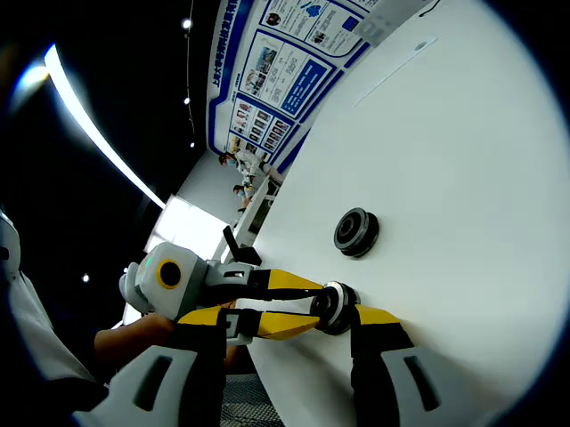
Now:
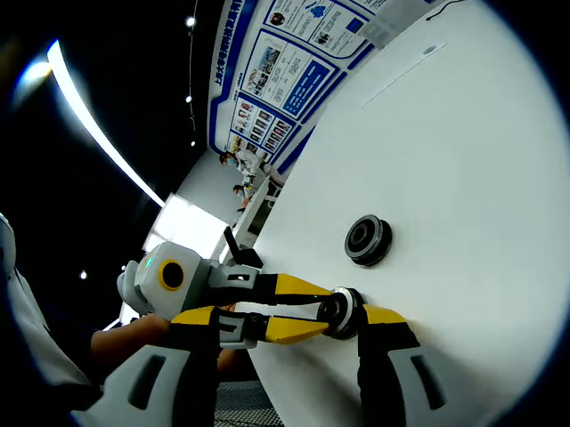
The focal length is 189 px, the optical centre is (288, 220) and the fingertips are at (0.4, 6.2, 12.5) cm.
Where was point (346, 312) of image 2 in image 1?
[337, 306]
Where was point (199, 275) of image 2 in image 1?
[197, 274]
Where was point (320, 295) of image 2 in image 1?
[311, 289]
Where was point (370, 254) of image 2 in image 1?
[356, 245]
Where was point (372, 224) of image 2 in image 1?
[359, 216]
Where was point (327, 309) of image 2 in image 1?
[319, 303]
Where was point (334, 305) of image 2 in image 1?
[326, 299]
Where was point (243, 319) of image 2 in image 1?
[238, 315]
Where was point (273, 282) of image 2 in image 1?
[266, 277]
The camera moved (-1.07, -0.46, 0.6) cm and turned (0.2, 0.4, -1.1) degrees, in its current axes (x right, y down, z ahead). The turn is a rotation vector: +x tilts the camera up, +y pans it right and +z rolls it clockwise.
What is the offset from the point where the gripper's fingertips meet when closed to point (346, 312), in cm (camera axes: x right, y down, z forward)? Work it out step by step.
Match in image 1: (337, 306)
Lens distortion: too large to triangulate
Depth by eye ~ 11.9 cm
Right of the camera ~ 4.1 cm
Down from the camera ~ 6.6 cm
Offset = (right, down, depth) - fingertips = (4.1, 6.6, 11.9) - (0.4, 6.2, 12.5) = (3.7, 0.4, -0.6) cm
If I closed now, would that point be between the fingertips? maybe
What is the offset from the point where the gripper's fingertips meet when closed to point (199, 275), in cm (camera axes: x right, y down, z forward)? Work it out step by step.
Match in image 1: (197, 274)
Lens distortion: too large to triangulate
Depth by eye ~ 15.1 cm
Right of the camera ~ -8.0 cm
Down from the camera ~ 4.9 cm
Offset = (right, down, depth) - fingertips = (-8.0, 4.9, 15.1) - (0.4, 6.2, 12.5) = (-8.4, -1.3, 2.6) cm
If I closed now, would that point be between the fingertips? no
